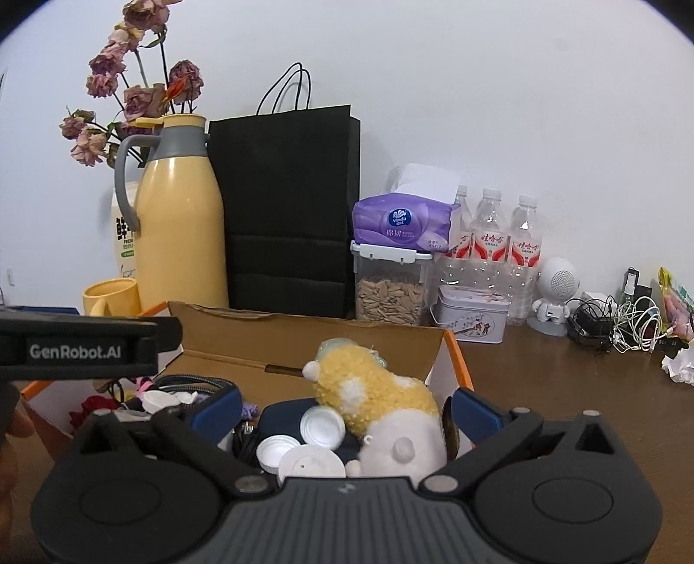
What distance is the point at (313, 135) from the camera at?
40.9 centimetres

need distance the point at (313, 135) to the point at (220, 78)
31.5 centimetres

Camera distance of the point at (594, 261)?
48.4 centimetres

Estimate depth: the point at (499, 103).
42.7 centimetres

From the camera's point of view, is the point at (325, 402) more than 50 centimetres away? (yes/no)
no

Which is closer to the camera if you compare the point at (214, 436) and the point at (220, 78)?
the point at (214, 436)

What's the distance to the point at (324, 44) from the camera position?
43.9 centimetres

